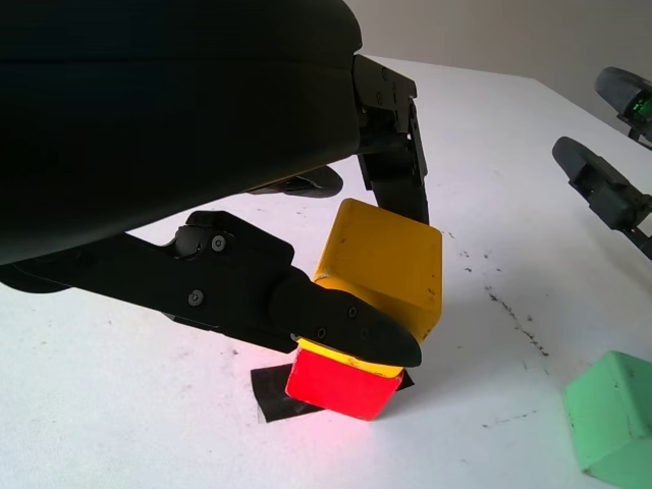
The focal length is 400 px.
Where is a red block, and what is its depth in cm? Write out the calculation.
Position in the image: (324, 382)
Edges: (289, 375), (390, 397)
Span in pixels = √((390 − 289)² + (397 − 375)²) = 103 px
Actual span ≈ 4.5 cm
Distance from the camera = focal length × actual span ÷ span in pixels = 400 × 4.5 ÷ 103 = 17.5 cm
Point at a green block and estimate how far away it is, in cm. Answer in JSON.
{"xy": [607, 401], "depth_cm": 19.8}
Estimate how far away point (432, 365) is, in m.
0.225
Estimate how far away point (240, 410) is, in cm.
18.0
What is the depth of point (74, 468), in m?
0.153
